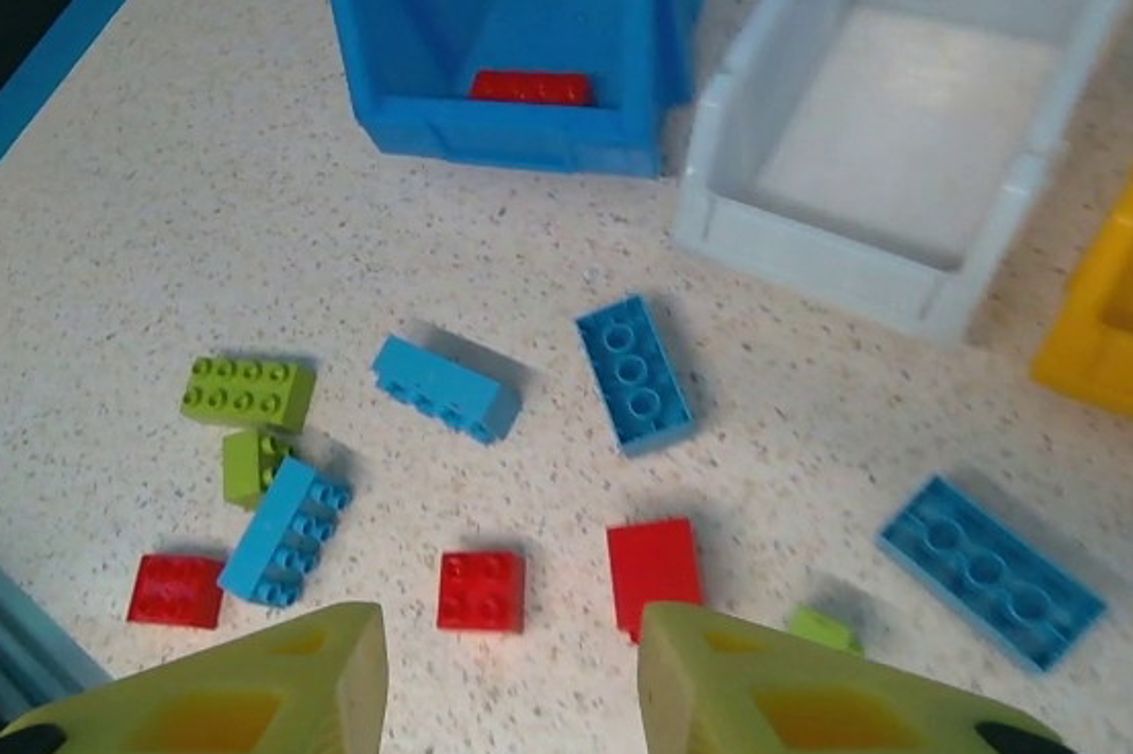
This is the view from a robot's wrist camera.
- Suppose the camera were aimed squarely at the green lego at 253,453. Which way, left or right, should it pan to center the blue lego at 1025,603?
A: left B: right
- B: right
- Compared with the blue lego at 1025,603, which side edge of the frame is the green lego at 253,453 closer to, left or right?
A: left B: right
- A: left
